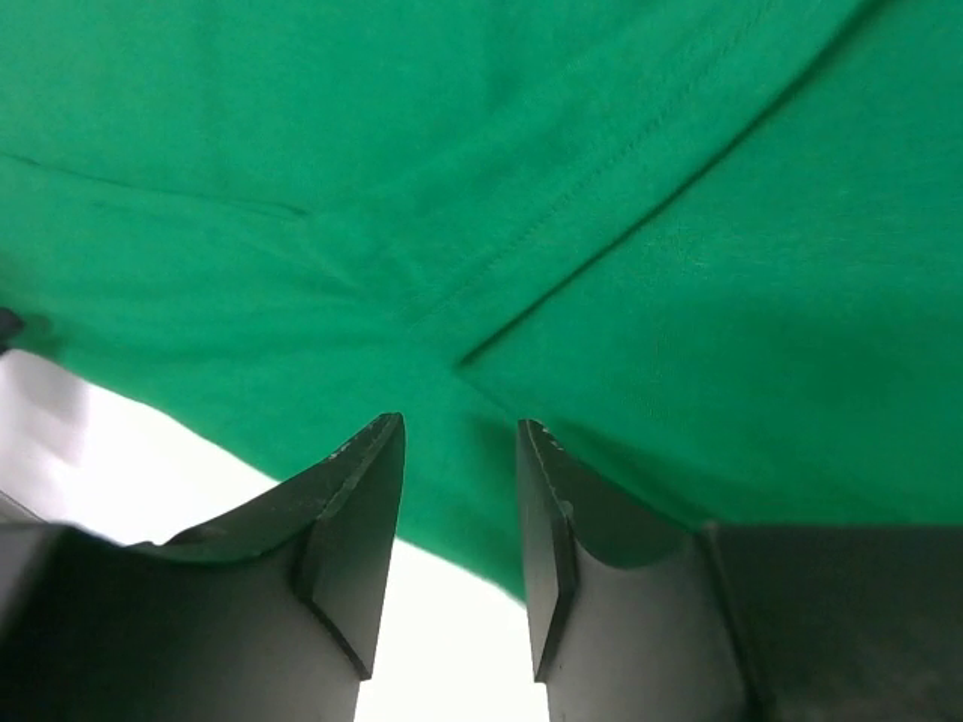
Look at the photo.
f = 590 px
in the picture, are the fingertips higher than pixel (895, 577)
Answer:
Yes.
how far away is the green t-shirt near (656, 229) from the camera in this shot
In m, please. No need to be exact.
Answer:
About 0.14 meters from the camera.
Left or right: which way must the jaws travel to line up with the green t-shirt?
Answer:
Right, no doubt.
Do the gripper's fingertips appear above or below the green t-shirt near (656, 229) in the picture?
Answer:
In the picture, the gripper's fingertips are below the green t-shirt near (656, 229).
